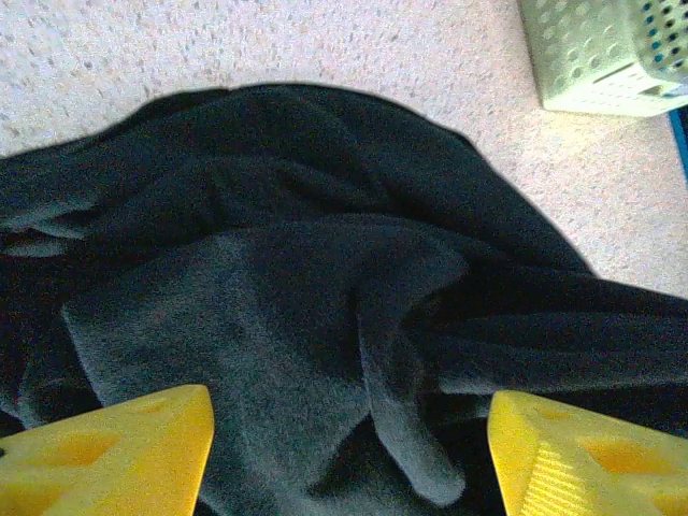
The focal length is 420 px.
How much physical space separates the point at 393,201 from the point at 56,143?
0.152m

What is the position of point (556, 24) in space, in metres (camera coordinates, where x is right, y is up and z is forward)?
(0.181, 0.199, 0.353)

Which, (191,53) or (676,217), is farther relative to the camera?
(676,217)

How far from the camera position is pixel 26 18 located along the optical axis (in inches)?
7.74

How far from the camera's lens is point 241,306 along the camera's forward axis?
13.0cm

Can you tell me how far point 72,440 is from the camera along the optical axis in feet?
0.228

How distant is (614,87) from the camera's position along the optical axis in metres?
0.343

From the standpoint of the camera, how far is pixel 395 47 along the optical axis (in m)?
0.305

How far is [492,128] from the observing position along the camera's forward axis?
344 mm

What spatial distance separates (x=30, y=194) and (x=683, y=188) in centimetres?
62.3

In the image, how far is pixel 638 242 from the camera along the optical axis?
428mm

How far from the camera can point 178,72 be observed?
228 mm

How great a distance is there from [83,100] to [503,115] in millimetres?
306

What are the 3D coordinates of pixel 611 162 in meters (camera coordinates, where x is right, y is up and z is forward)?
(0.274, 0.097, 0.424)

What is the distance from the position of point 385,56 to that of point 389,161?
0.497ft

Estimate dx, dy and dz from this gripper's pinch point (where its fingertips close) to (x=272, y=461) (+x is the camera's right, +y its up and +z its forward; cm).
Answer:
(-2.3, -2.7, 3.1)

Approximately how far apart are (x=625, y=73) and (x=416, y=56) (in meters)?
0.162

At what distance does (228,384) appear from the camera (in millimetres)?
131

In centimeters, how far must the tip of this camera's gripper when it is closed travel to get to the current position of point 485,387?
3.9

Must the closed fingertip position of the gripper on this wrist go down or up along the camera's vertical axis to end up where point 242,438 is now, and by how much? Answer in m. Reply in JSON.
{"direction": "down", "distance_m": 0.021}

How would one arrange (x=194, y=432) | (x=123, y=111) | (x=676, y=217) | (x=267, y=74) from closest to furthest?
1. (x=194, y=432)
2. (x=123, y=111)
3. (x=267, y=74)
4. (x=676, y=217)

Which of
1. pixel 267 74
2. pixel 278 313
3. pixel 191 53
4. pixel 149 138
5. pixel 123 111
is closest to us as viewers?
pixel 278 313

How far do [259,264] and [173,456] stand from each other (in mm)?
66

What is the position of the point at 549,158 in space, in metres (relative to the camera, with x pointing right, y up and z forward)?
(0.186, 0.089, 0.376)

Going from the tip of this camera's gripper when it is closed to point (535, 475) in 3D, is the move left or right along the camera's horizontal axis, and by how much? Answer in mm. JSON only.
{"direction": "right", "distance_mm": 32}

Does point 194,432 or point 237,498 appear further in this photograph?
point 237,498

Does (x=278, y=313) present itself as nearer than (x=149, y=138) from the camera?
Yes
